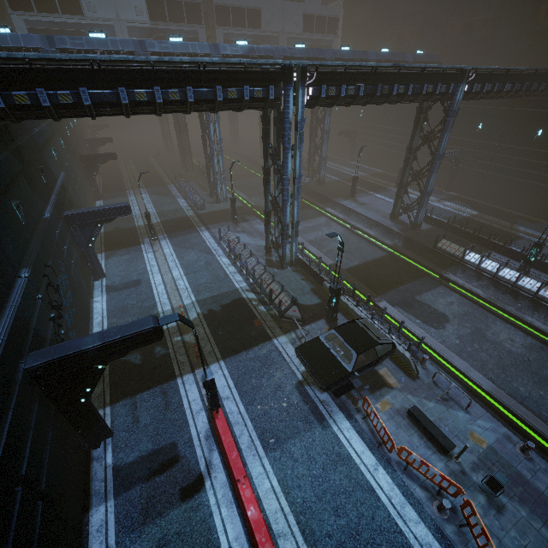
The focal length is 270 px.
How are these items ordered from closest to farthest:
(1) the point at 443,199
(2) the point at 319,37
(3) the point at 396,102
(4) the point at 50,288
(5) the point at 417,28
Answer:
(4) the point at 50,288 → (3) the point at 396,102 → (1) the point at 443,199 → (5) the point at 417,28 → (2) the point at 319,37

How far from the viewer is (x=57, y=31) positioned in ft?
116

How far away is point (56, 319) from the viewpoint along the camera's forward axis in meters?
10.8

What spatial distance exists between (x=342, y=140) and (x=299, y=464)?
50098 millimetres

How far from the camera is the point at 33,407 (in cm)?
757

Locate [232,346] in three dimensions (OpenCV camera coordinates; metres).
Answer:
(-2.18, 3.79, 14.35)

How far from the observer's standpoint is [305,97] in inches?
595

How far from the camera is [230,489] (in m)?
9.34

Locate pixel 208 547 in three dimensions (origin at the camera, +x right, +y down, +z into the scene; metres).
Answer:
(-1.95, 8.13, 8.14)

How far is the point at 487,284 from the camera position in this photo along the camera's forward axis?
1928 cm

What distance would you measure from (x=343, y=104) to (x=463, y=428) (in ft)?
57.8

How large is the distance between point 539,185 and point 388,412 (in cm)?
2966

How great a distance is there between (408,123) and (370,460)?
40.8 meters

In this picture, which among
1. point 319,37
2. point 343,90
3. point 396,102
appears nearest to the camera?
point 343,90

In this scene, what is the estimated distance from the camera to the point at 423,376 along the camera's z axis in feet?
42.1

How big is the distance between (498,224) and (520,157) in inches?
305

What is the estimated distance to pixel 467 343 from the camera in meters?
15.8

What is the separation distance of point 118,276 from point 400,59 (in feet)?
125

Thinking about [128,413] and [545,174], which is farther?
[545,174]

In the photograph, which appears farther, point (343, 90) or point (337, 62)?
point (343, 90)

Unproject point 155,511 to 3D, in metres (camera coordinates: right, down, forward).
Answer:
(-3.82, 7.66, 8.84)

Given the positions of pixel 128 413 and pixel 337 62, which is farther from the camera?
pixel 337 62

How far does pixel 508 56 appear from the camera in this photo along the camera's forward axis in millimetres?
37250
